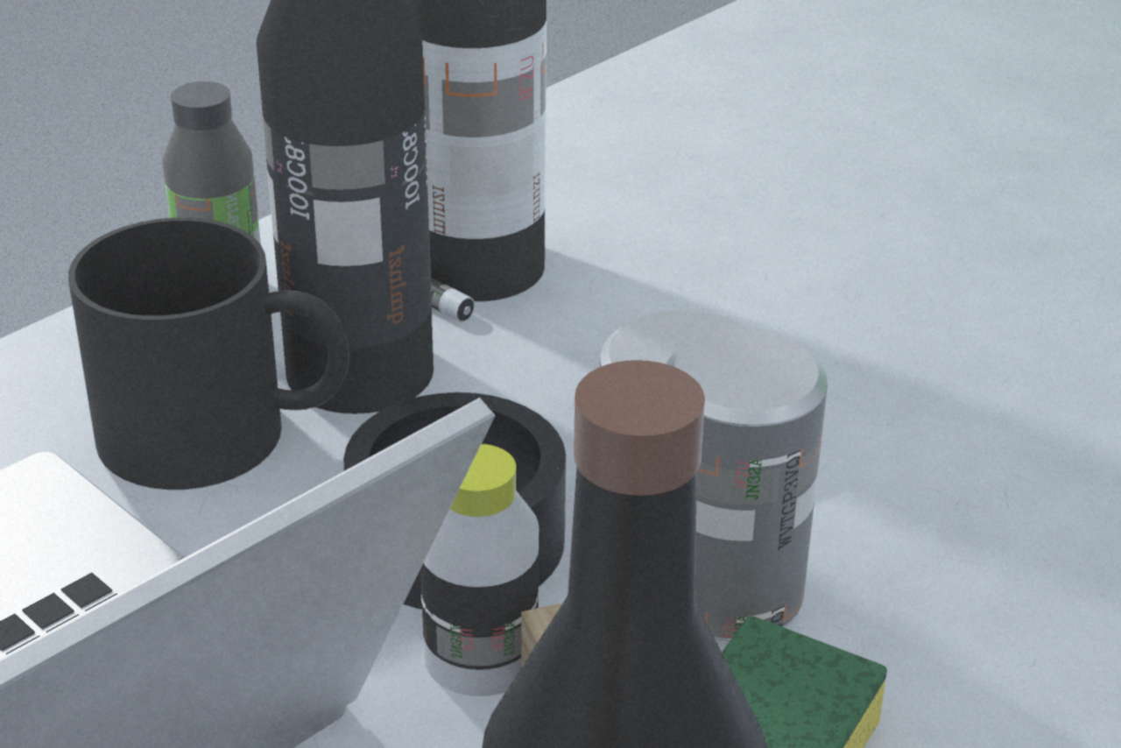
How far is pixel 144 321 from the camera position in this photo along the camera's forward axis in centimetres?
83.0

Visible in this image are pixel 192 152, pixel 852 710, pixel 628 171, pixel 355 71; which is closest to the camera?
pixel 852 710

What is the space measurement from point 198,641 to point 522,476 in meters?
0.305

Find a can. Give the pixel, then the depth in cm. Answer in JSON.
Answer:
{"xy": [754, 473], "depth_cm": 74.6}

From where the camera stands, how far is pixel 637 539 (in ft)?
1.432

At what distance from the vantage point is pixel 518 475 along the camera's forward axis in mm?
868

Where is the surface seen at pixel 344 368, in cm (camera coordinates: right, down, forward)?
(-10.2, -0.3, 88.9)

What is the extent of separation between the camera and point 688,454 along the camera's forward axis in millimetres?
428

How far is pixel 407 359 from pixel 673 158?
0.298 metres

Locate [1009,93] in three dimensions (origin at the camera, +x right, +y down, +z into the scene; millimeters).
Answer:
(296, -185, 1238)

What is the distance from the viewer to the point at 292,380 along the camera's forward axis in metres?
0.944

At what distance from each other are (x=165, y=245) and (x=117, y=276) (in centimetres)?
2.7

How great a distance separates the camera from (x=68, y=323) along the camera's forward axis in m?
1.000

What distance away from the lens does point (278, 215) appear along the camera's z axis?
88.9 centimetres

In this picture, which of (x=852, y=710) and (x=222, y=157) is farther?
(x=222, y=157)

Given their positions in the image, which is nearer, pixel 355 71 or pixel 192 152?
pixel 355 71

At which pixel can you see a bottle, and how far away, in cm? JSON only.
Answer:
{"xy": [480, 581], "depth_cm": 73.8}

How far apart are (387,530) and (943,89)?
73.5cm

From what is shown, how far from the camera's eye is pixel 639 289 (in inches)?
40.70
